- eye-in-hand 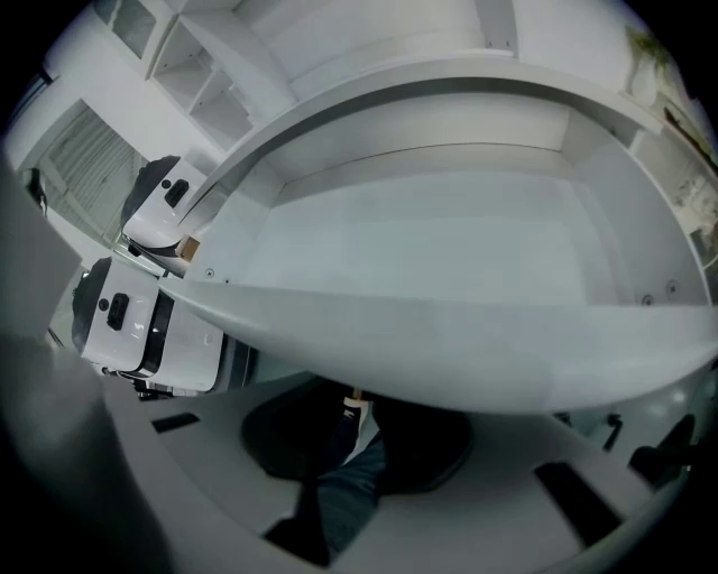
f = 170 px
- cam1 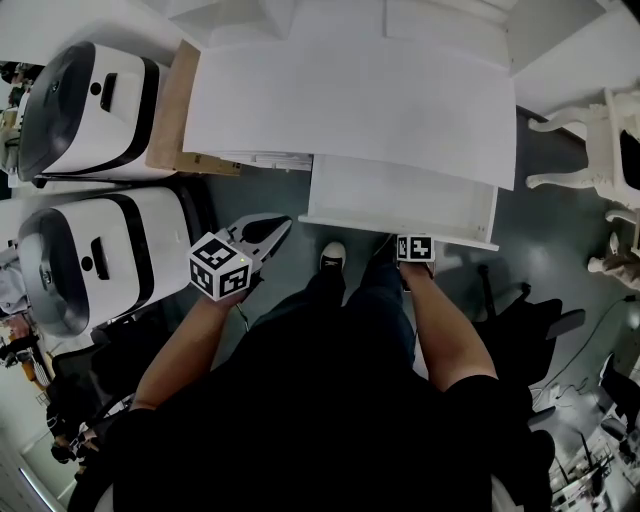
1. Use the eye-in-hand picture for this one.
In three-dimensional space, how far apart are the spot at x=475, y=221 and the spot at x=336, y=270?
I get 14.9 centimetres.
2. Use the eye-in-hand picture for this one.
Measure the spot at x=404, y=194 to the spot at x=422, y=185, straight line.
Looks like 2.6 centimetres.
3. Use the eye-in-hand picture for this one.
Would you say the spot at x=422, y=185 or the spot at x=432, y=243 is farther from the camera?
the spot at x=422, y=185
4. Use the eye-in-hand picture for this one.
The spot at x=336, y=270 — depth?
Around 17.1 centimetres.
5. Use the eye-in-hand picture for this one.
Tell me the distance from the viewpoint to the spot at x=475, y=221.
About 14.2 centimetres from the camera.
